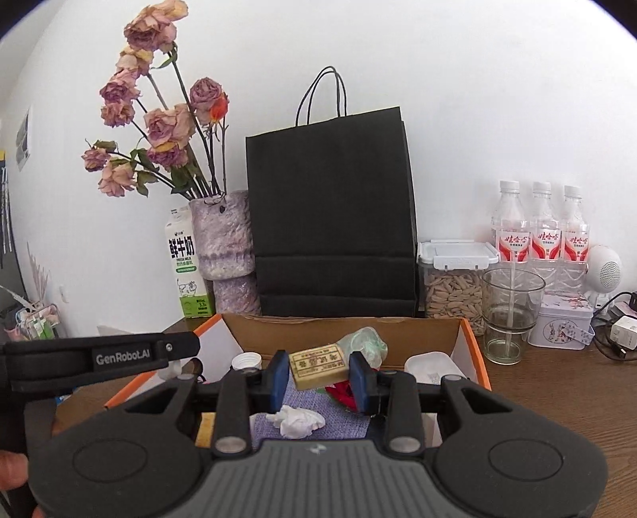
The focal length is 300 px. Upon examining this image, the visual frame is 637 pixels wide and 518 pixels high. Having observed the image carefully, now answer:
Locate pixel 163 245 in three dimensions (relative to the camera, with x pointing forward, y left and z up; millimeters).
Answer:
(702, 411, 111)

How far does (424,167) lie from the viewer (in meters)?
0.44

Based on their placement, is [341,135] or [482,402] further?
[341,135]

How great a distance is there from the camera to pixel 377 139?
1.135 feet

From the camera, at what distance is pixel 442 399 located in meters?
0.08

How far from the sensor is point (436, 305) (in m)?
0.40

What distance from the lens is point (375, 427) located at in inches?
8.46

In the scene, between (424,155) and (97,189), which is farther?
(97,189)

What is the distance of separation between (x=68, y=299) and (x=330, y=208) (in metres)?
1.47

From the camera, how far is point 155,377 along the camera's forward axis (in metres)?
0.28

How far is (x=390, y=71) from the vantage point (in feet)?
1.30

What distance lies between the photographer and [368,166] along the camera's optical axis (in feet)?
1.20

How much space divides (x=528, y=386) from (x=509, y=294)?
11.5 cm

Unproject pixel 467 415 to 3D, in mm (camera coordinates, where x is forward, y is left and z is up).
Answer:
(64, -38, -32)

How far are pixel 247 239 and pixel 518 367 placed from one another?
1.519 feet

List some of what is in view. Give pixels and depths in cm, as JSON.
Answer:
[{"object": "box", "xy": [342, 328], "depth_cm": 36.2}]

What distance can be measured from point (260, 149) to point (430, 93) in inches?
11.67

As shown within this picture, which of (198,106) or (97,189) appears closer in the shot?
(198,106)
